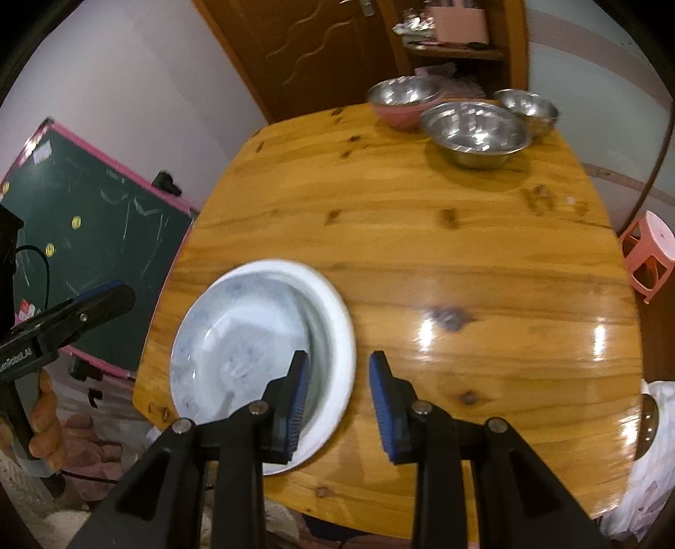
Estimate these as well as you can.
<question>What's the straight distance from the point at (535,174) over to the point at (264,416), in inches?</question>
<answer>Roughly 15.1in.</answer>
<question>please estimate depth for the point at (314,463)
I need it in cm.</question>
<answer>Close to 18.9cm.</answer>
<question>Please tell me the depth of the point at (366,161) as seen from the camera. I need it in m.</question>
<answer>I'd say 0.337m.</answer>
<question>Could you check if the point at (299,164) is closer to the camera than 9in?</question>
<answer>no</answer>
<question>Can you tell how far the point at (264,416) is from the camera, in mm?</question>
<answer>Roughly 73mm from the viewpoint.</answer>
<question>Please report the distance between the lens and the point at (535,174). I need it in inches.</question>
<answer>About 9.4in from the camera.</answer>
